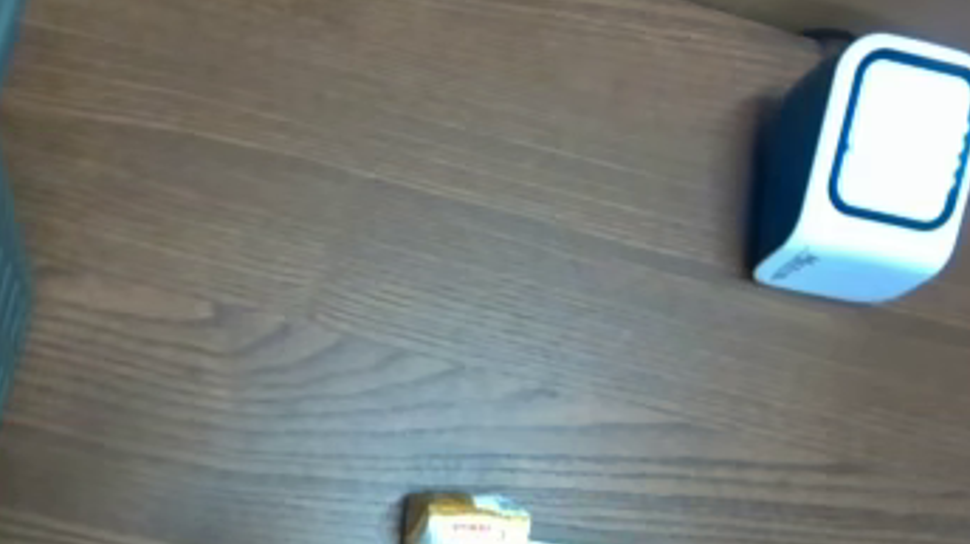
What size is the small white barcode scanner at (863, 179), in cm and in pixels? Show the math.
True size ≈ 13.8 cm
Endpoints: (840, 297), (893, 34)
Size in the image = √((893 − 840)² + (297 − 34)²) = 268 px
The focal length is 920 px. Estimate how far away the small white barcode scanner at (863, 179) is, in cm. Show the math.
Distance from the camera = focal length × true size / size in the image = 920 × 13.8 / 268 = 47.4 cm
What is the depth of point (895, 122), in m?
0.465
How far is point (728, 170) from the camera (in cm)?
53.3
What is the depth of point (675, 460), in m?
0.497
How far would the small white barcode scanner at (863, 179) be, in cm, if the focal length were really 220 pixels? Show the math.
Distance from the camera = focal length × true size / size in the image = 220 × 13.8 / 268 = 11.3 cm
